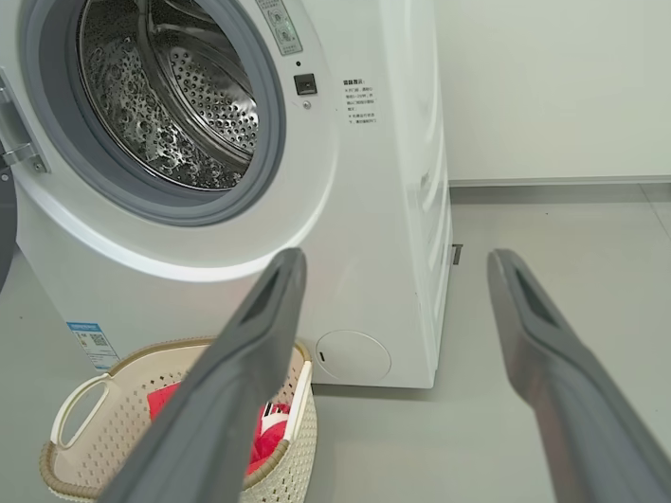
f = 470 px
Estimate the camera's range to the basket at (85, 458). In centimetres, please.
53.8 cm
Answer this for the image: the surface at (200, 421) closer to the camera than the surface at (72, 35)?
Yes
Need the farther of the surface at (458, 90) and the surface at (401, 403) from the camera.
The surface at (458, 90)
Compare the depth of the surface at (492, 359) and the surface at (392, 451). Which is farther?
The surface at (492, 359)
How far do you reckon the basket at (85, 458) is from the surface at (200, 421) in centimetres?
57.8 cm
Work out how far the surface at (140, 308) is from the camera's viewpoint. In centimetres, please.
66.7 cm
